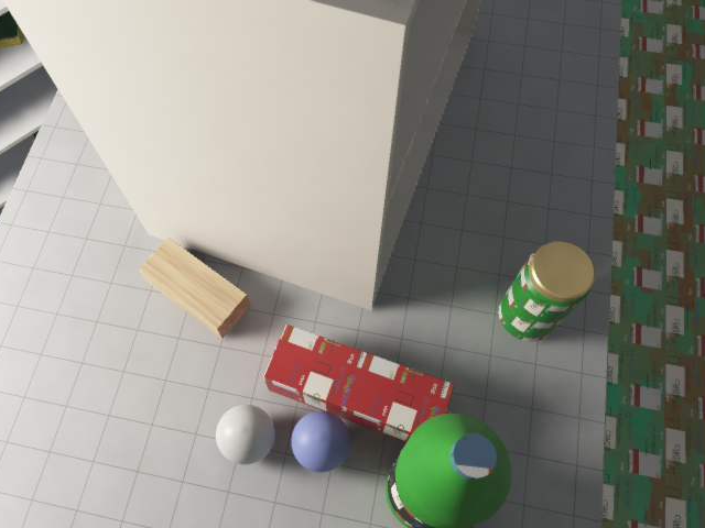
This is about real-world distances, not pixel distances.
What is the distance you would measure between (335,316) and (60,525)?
1.311ft

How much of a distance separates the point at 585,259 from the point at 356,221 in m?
0.254

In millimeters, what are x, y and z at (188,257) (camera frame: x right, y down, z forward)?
(-207, -8, 814)

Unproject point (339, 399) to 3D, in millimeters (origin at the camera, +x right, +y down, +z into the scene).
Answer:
(-14, 150, 717)

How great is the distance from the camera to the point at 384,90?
1.428 feet

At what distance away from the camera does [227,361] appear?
2.626 feet

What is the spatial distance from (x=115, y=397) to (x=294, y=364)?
0.235 meters

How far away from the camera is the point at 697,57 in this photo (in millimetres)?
2141

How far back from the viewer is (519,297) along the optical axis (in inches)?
28.99

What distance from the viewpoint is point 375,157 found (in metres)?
0.512

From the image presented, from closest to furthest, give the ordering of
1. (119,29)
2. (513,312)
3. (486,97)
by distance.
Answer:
(119,29)
(513,312)
(486,97)

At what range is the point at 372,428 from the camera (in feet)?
2.497

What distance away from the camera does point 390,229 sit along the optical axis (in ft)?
2.827

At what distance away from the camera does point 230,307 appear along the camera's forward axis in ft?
2.585

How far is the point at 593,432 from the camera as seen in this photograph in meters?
0.773

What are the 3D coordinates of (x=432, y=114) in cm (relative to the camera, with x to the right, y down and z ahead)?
(11.4, -21.3, 93.6)

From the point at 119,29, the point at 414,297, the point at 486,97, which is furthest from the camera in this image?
the point at 486,97

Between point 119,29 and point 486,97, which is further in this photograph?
point 486,97

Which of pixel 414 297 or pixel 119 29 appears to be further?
pixel 414 297

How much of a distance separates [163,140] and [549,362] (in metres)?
0.521

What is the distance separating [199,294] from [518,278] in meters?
0.378

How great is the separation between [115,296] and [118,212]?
12.4 cm
